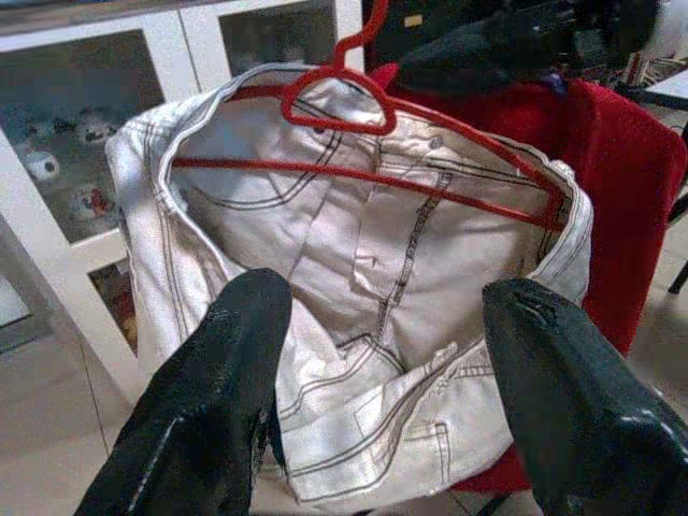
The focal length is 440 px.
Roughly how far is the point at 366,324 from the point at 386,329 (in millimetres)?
22

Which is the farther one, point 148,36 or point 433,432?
point 148,36

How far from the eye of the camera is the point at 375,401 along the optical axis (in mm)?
357

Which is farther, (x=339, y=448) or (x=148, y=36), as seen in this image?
(x=148, y=36)

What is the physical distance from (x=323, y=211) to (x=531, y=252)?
0.561 ft

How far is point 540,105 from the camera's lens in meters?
0.341

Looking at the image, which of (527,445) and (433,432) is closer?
(527,445)

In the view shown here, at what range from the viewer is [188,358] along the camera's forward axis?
2.70 inches

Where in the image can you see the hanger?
(355, 109)

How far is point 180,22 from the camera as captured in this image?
70.3 centimetres

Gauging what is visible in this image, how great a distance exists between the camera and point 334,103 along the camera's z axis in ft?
0.988

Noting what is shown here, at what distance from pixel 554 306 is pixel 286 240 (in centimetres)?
31.2

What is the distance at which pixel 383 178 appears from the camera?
0.337 m

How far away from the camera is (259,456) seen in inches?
3.20

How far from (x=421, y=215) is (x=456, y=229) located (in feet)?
0.102

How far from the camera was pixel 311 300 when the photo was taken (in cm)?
43.9

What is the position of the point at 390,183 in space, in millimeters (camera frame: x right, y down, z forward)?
(32, -59, 339)

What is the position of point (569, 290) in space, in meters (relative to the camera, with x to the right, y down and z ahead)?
(0.152, 0.022, 0.302)
